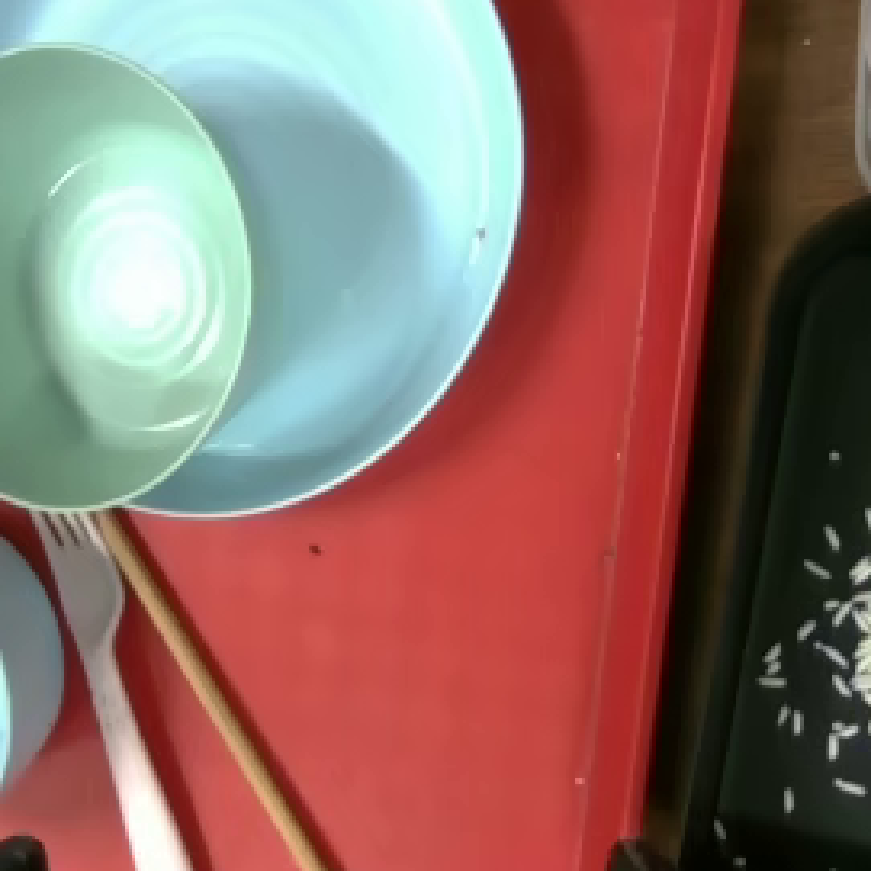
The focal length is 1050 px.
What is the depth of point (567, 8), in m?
0.261
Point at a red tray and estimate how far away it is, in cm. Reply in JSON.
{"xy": [422, 615], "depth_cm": 29.8}
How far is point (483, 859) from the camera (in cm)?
30.3
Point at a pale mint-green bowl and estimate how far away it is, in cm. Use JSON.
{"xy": [59, 245], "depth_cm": 31.7}
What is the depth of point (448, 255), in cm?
27.5
